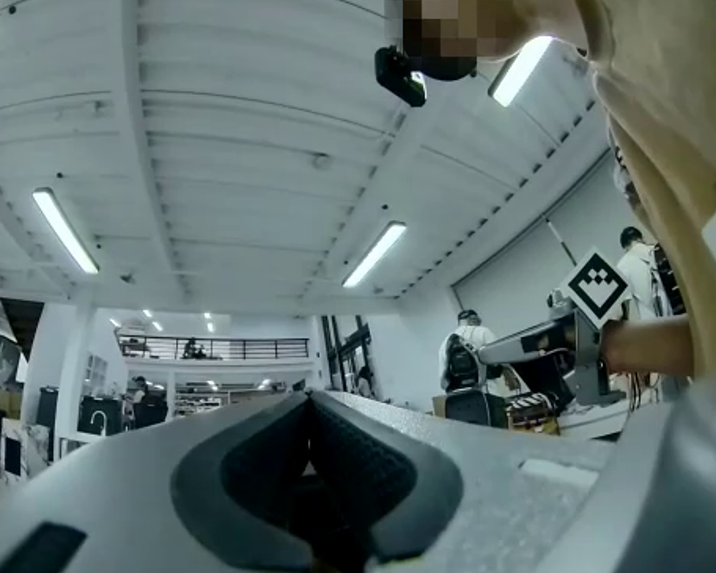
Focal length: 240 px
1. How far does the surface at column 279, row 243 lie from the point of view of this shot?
250.4 centimetres from the camera.
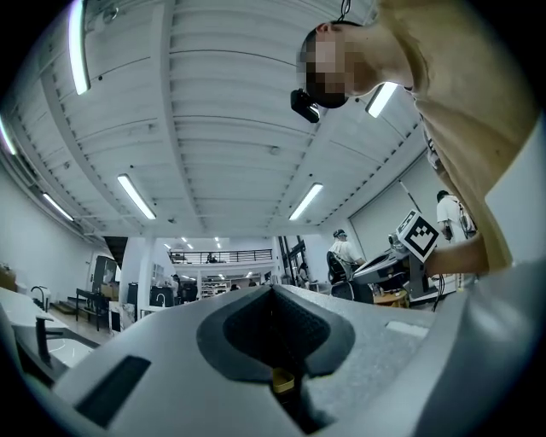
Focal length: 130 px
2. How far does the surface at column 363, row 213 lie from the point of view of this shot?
304.1 centimetres from the camera.
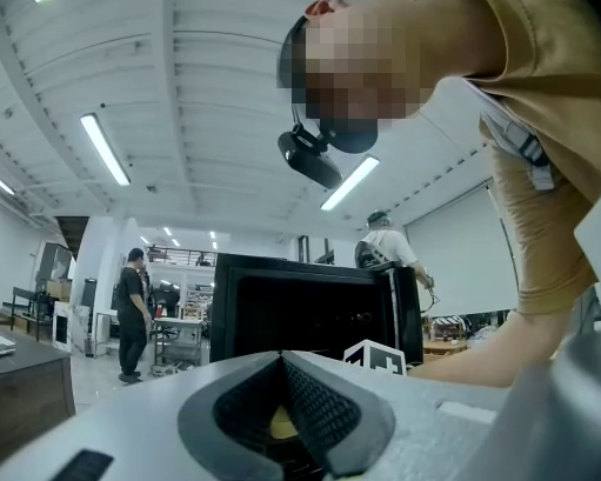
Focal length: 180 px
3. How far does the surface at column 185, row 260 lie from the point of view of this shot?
418.2 centimetres from the camera.
